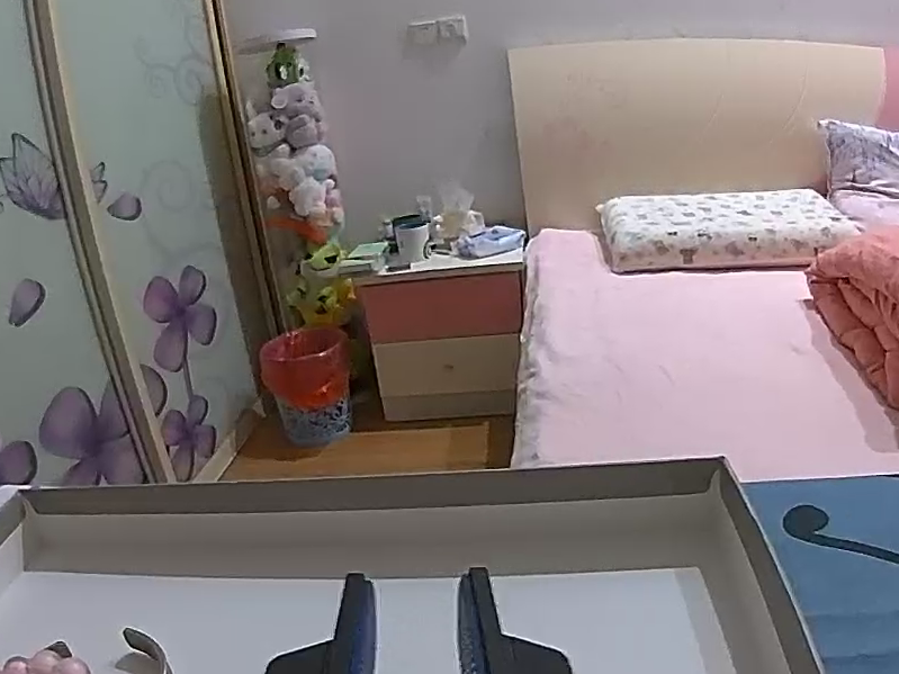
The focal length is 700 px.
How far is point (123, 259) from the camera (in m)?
1.509
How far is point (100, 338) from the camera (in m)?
1.467
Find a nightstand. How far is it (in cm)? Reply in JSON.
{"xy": [446, 320], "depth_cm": 187.9}
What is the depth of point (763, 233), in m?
1.468
